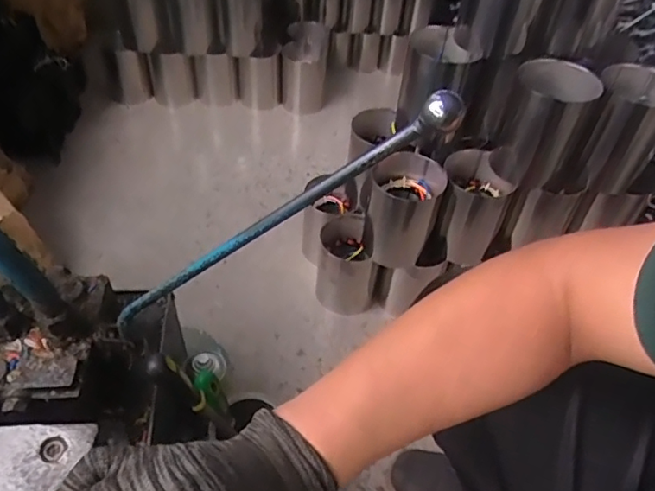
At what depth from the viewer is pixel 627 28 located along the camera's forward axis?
1.435m

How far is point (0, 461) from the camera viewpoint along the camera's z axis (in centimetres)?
41.7

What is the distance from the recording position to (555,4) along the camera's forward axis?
0.827 m

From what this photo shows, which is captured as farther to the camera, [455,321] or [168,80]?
[168,80]

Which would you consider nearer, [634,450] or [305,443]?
[305,443]

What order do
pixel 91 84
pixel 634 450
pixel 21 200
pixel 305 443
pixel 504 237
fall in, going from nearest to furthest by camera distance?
pixel 305 443 → pixel 634 450 → pixel 504 237 → pixel 21 200 → pixel 91 84

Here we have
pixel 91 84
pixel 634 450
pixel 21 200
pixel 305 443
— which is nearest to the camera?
pixel 305 443

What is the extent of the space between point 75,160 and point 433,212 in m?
0.967

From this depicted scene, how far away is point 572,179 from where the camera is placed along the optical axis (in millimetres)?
943

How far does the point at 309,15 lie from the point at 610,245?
139.4cm

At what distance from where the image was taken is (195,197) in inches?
51.57

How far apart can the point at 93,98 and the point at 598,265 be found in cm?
144.2

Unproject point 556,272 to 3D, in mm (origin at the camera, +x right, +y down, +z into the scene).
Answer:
(158, 19, 376)

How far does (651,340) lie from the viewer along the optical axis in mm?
321

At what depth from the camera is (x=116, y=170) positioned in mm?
1320

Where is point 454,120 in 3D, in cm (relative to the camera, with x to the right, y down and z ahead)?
(8.4, -8.3, 36.2)

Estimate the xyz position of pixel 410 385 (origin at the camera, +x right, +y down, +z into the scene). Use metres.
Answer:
(0.055, 0.092, 0.362)

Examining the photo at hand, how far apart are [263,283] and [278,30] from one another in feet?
2.629

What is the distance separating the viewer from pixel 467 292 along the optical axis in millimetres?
393

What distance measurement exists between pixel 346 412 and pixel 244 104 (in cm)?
131.0

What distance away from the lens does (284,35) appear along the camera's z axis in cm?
152.3

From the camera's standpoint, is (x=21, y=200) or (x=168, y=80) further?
(x=168, y=80)

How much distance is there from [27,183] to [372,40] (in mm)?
1011
